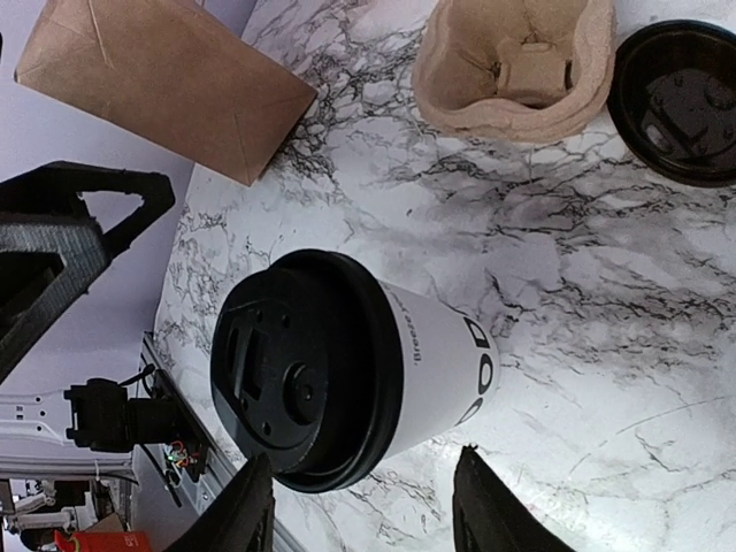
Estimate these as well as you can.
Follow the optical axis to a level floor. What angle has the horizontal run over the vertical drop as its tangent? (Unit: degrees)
44
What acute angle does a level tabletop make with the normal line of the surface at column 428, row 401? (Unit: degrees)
9
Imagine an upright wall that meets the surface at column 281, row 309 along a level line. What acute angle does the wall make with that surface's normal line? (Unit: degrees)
5
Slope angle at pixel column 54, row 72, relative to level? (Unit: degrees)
90
